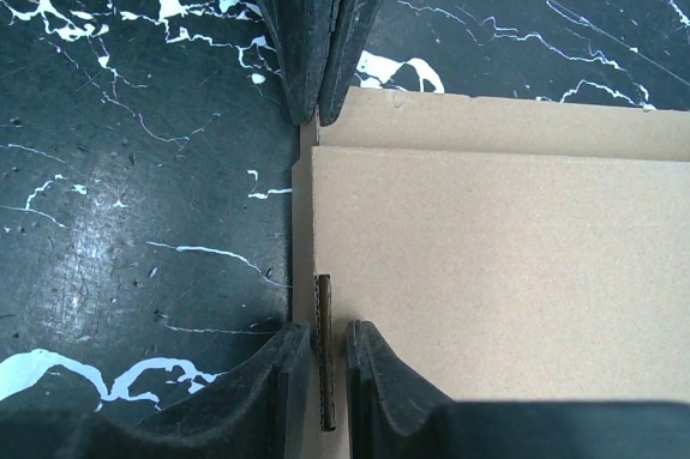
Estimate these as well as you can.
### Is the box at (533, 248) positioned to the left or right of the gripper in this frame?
right

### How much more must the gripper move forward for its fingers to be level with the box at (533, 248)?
1.2 in

